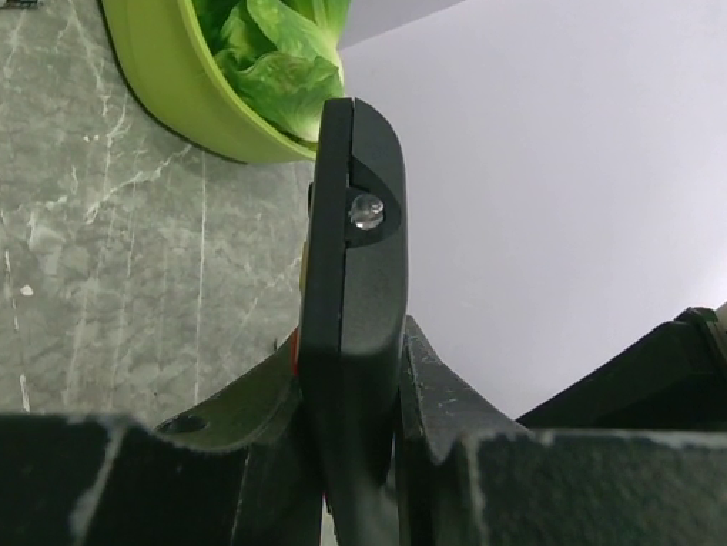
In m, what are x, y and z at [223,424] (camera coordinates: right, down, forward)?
(-0.019, 0.021, 0.078)

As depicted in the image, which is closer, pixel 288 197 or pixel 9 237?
pixel 9 237

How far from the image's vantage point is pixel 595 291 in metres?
0.784

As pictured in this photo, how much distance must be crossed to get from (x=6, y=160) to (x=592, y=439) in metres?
0.339

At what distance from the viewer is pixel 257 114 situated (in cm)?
43.4

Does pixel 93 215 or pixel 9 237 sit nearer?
pixel 9 237

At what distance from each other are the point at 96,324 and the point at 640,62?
0.814 metres

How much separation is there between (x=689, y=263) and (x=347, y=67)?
2.025 ft

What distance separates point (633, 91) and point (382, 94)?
388 mm

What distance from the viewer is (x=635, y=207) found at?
30.76 inches

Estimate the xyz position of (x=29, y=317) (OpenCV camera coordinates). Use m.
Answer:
(-0.165, 0.022, 0.283)

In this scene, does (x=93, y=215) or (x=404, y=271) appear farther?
(x=93, y=215)

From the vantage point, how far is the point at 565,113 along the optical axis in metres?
0.824

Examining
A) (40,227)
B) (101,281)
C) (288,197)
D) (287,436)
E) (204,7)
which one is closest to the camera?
(287,436)

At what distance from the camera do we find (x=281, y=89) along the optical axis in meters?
0.412

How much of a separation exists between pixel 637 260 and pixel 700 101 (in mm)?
248

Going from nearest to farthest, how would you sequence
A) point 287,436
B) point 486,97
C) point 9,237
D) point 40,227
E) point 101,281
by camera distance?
1. point 287,436
2. point 9,237
3. point 40,227
4. point 101,281
5. point 486,97

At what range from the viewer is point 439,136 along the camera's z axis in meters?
0.878

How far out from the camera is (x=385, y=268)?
0.075m

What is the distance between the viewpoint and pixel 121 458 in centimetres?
3.4

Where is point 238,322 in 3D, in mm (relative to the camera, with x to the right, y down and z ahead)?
(-105, 42, 477)

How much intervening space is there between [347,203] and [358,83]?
2.982 feet

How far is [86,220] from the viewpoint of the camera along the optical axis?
0.340 m
